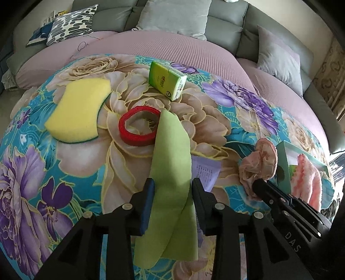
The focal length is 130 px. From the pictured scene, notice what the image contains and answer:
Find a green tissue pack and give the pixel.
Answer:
(167, 79)

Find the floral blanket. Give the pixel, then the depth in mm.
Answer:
(64,172), 116 mm

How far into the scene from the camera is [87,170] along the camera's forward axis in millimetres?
125

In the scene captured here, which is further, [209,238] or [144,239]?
[209,238]

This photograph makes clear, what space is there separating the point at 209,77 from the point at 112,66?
0.752 ft

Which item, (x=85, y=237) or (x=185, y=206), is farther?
(x=185, y=206)

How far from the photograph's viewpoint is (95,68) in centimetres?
21.9

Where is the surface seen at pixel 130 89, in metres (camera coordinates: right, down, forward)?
(-0.070, -0.098, 0.197)

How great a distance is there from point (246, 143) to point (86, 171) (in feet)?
0.742

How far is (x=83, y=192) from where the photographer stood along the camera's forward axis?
0.113 meters

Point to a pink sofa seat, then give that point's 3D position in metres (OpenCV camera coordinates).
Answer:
[172, 45], at (0.003, -0.373, 0.372)

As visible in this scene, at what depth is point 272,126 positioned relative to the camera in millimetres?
230

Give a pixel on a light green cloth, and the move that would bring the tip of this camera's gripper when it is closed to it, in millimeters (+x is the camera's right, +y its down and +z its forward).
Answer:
(171,163), offset (0, -21, -11)

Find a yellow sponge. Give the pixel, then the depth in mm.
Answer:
(77, 110), 126 mm

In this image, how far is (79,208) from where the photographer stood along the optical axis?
103mm

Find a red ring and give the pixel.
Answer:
(138, 126)

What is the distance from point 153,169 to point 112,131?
0.076 metres

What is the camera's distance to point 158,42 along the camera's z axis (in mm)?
375

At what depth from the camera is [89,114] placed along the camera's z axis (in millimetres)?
133

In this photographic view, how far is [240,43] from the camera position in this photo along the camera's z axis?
586 mm

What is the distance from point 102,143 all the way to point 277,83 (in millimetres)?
769

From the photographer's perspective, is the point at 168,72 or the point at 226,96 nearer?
the point at 168,72

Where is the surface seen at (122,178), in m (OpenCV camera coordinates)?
(-0.053, 0.033, 0.133)
